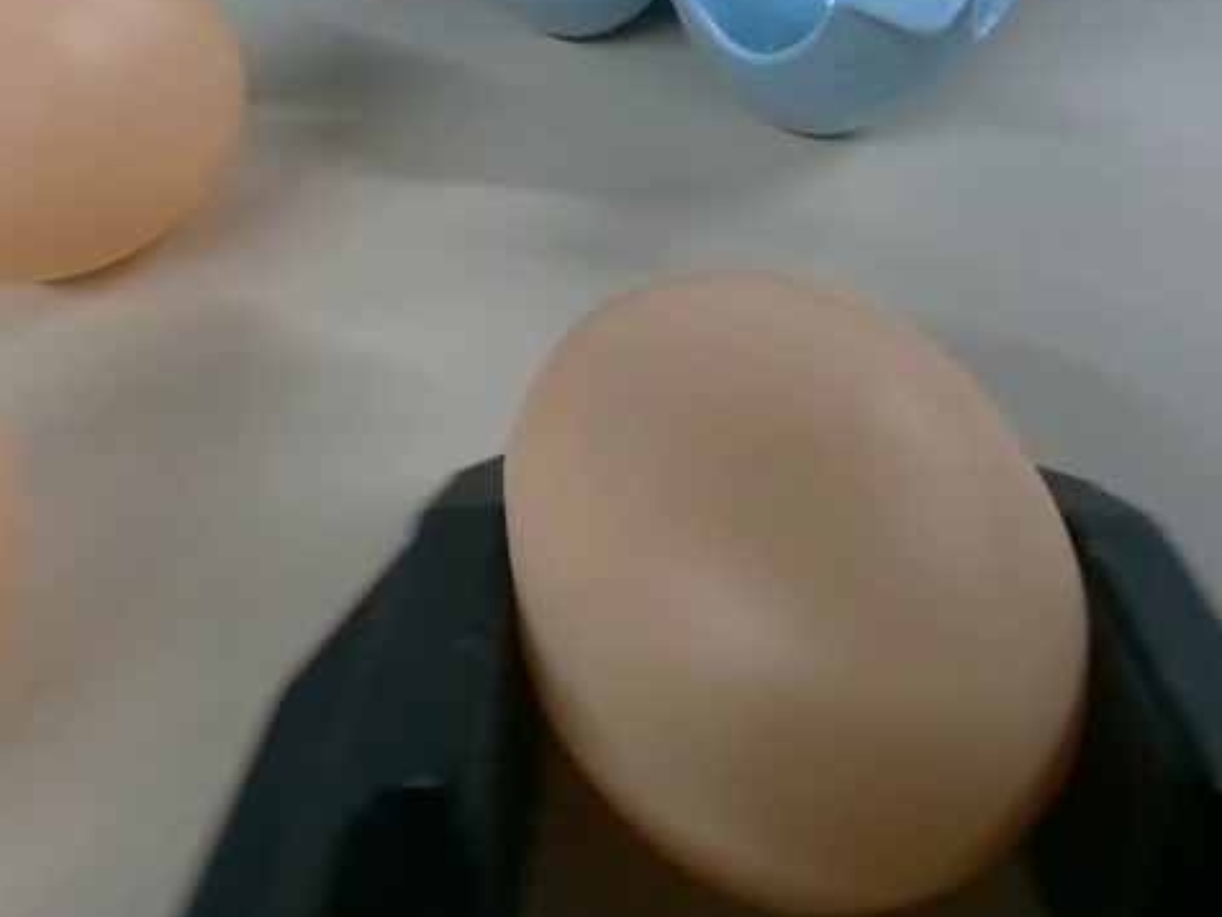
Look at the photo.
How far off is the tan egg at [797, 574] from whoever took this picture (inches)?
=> 2.6
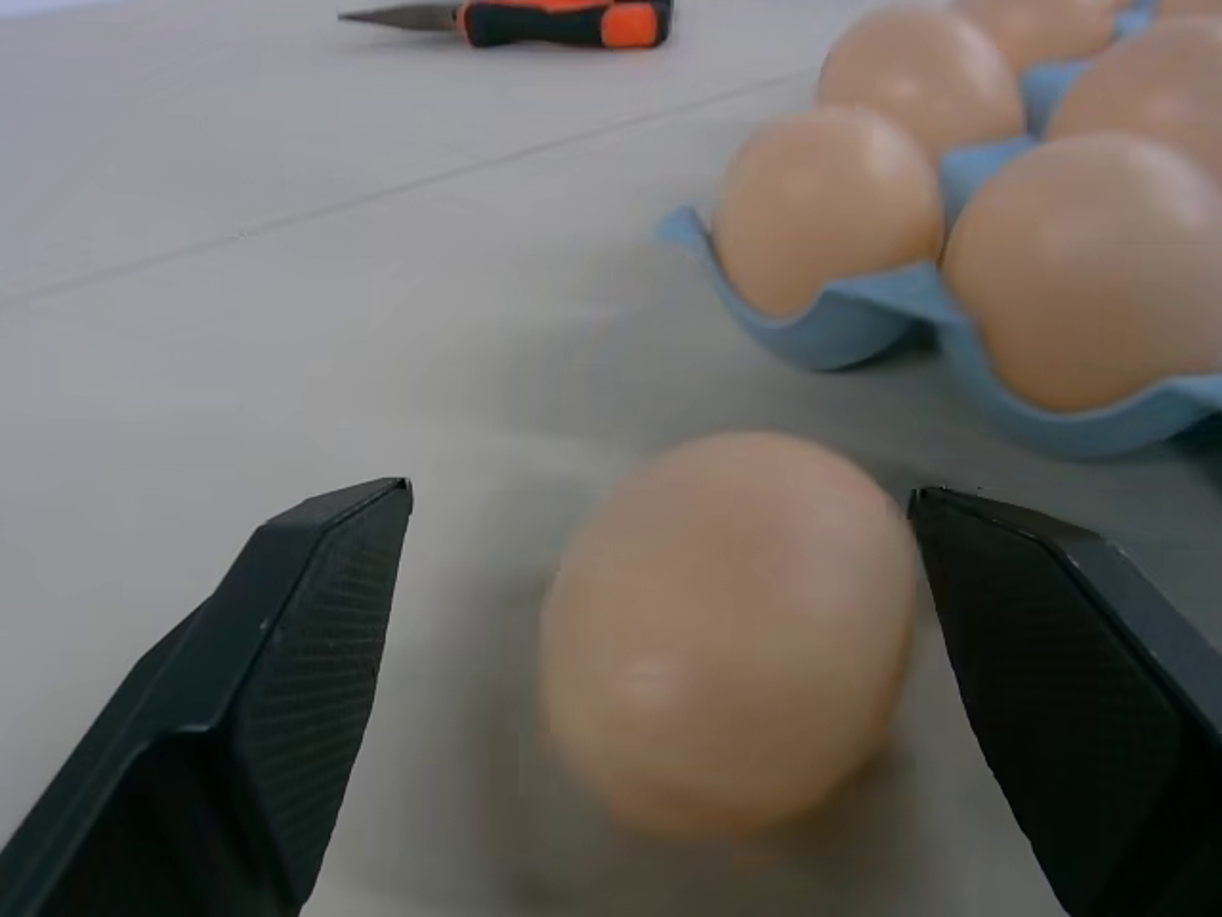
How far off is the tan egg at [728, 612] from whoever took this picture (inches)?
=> 2.9
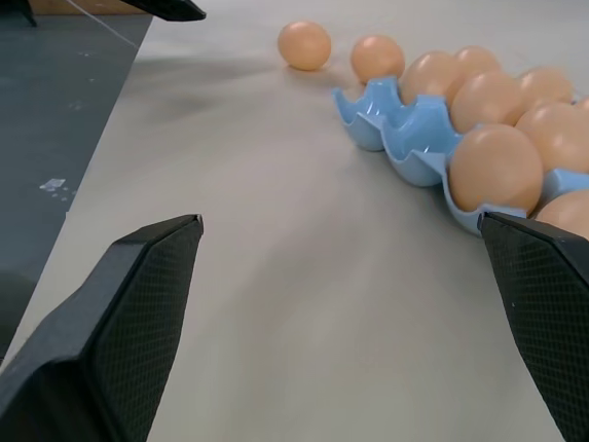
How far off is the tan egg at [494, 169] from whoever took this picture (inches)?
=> 7.2
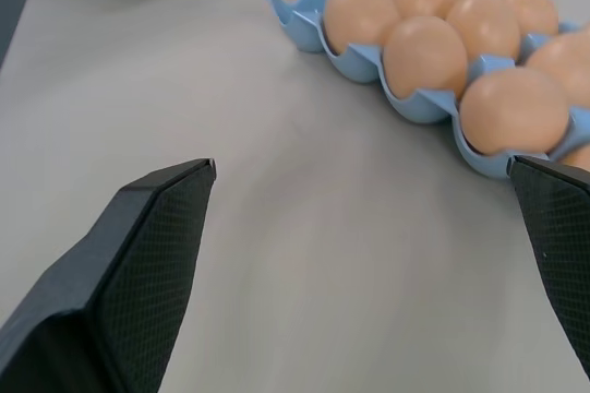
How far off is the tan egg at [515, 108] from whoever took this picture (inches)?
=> 6.9
